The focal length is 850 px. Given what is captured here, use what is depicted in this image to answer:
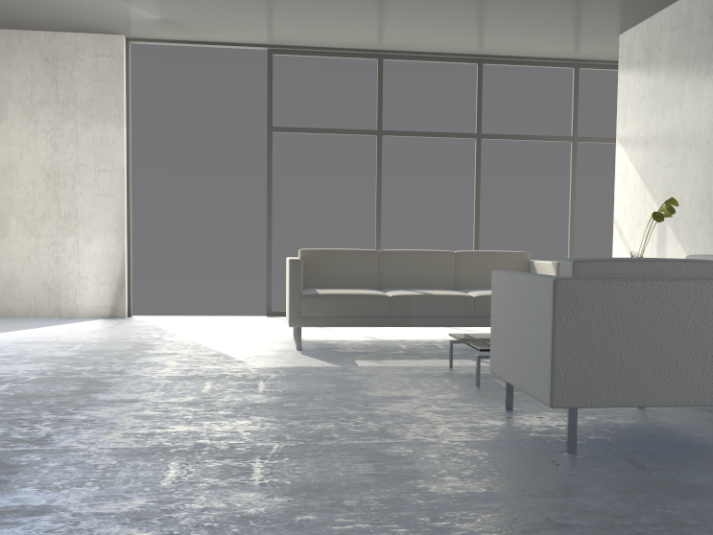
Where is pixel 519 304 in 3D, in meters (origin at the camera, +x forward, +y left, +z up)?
(3.17, -0.61, -0.14)

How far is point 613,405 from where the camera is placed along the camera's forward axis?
2.82m

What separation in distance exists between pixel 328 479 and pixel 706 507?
106 centimetres

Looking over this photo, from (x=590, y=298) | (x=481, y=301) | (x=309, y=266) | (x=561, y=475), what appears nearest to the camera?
(x=561, y=475)

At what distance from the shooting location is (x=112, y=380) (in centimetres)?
428

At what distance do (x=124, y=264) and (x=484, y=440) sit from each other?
539 cm

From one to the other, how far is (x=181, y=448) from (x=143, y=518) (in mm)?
737

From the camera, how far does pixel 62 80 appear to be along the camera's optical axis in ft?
25.0

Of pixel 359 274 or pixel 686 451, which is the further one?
pixel 359 274

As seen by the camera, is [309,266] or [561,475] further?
[309,266]

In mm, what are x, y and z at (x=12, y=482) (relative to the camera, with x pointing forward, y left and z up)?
(2460, 984, -619)

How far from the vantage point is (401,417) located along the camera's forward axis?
340cm

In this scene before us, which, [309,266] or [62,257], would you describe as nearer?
[309,266]

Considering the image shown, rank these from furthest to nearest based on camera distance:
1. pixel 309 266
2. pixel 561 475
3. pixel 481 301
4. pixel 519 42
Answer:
pixel 519 42 > pixel 309 266 > pixel 481 301 > pixel 561 475

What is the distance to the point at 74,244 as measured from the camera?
7.67m

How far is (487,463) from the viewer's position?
269 centimetres

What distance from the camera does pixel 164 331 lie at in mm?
6631

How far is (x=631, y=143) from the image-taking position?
695 centimetres

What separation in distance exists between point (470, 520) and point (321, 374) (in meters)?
2.44

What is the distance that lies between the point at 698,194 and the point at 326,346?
2778mm

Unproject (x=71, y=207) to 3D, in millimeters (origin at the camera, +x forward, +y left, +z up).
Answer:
(7659, 2512, 525)

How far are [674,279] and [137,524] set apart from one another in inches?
73.7

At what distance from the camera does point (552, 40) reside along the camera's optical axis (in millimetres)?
7492
